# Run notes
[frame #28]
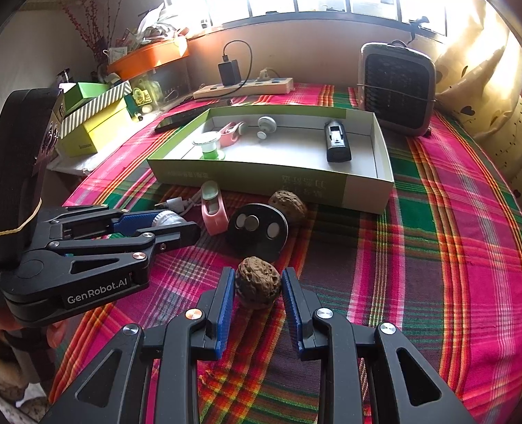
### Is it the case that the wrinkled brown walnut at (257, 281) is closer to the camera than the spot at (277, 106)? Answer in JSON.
{"answer": true}

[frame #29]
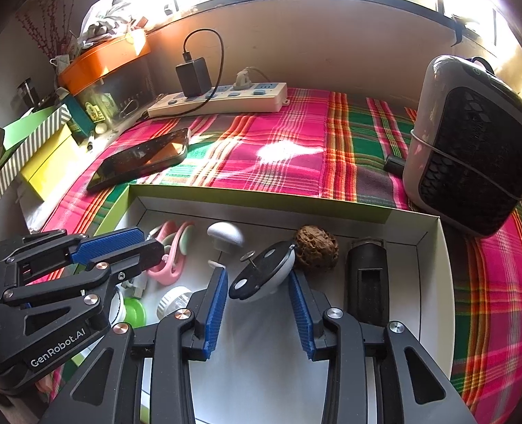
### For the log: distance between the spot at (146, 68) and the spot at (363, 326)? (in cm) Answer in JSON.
{"answer_cm": 63.3}

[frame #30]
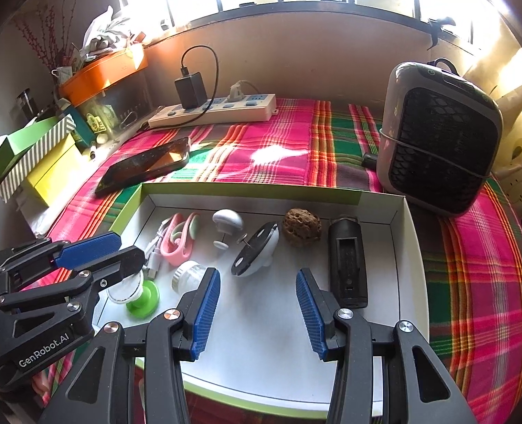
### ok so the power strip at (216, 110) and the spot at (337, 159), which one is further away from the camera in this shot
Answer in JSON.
{"answer": "power strip at (216, 110)"}

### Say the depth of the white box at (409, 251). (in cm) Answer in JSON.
{"answer_cm": 11.9}

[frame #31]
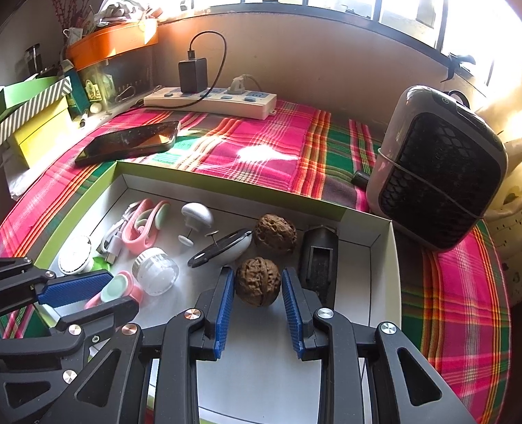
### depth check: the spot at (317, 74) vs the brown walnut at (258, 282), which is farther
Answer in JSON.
{"answer": "spot at (317, 74)"}

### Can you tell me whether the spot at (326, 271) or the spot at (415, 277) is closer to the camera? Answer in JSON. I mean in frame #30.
{"answer": "spot at (415, 277)"}

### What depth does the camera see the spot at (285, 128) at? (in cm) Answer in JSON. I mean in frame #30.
{"answer_cm": 29.8}

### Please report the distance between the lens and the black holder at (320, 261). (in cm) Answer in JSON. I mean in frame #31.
{"answer_cm": 12.4}

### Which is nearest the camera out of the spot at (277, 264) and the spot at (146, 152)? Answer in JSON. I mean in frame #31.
{"answer": "spot at (277, 264)"}

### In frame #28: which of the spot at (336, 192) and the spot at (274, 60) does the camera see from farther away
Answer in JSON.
{"answer": "spot at (274, 60)"}

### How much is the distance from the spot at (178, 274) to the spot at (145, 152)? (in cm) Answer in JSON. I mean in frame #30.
{"answer_cm": 25.0}

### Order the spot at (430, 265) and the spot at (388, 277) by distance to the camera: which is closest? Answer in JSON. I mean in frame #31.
{"answer": "spot at (388, 277)"}

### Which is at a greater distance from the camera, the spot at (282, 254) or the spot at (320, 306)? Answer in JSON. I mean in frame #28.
{"answer": "spot at (282, 254)"}

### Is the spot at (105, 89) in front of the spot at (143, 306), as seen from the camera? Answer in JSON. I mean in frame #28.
{"answer": false}

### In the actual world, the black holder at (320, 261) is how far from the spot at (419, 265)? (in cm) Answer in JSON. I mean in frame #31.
{"answer_cm": 11.5}

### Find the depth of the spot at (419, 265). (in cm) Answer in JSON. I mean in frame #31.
{"answer_cm": 15.0}

